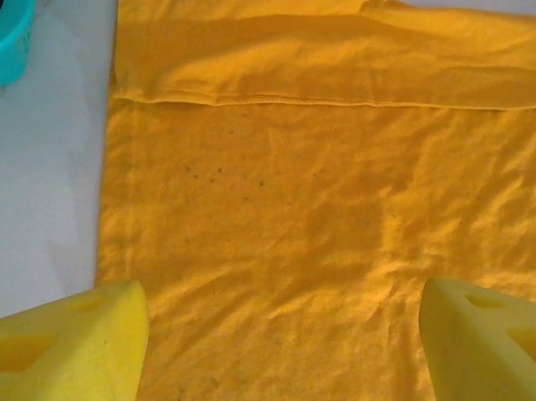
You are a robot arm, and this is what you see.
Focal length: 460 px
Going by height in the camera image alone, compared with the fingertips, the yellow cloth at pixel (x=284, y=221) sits higher.
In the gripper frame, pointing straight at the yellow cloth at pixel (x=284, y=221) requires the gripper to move down.
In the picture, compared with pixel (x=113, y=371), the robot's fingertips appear higher.
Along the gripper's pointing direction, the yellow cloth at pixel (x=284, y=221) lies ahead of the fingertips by 18.1 cm.
